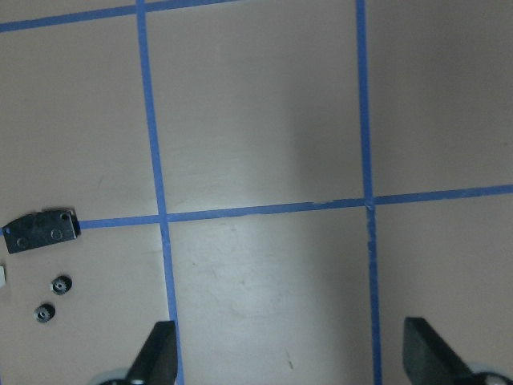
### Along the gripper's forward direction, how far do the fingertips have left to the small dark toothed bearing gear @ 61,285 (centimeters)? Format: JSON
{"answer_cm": 28.5}

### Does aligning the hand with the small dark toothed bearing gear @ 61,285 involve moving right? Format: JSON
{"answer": false}

